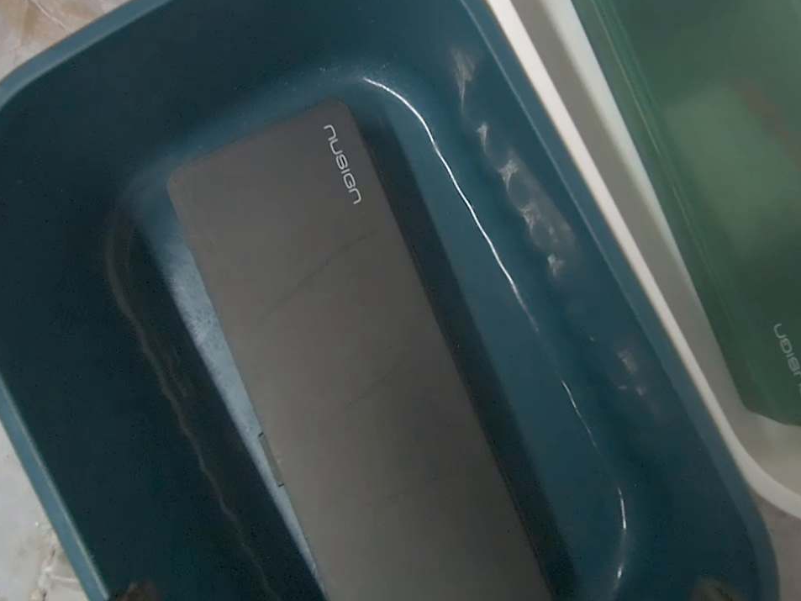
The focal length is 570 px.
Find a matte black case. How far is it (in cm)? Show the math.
Position in the image: (376, 424)
Opposite edges: (273, 464), (464, 385)
Apparent span = sqrt((464 - 273)**2 + (464 - 385)**2) = 207 px
Actual span ~ 6.9 cm
Distance from the camera = focal length * actual span / apparent span = 570 * 6.9 / 207 = 19.0 cm
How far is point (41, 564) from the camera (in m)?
0.21
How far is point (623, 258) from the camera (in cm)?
15.9
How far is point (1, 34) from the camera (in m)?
0.22
